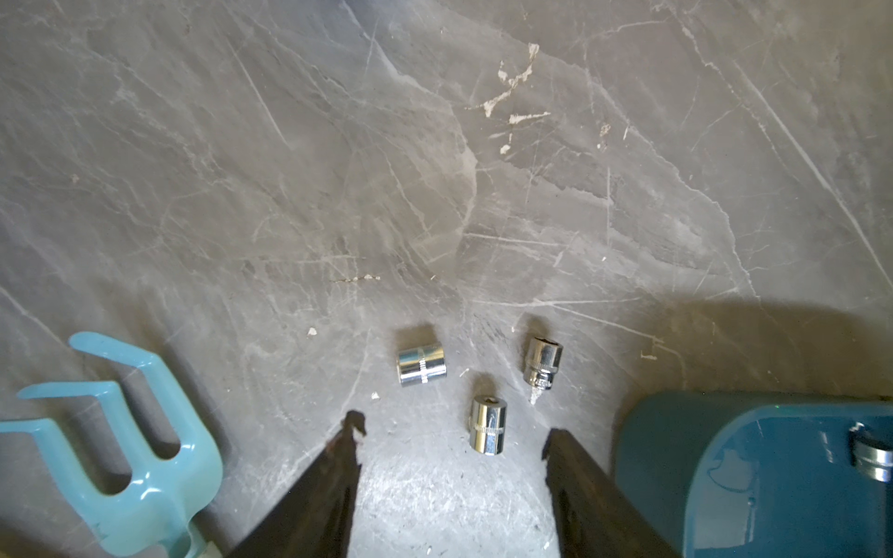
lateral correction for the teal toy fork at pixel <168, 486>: left
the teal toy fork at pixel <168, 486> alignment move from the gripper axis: left 14 cm and down 7 cm
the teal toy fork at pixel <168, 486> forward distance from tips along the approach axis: 3 cm
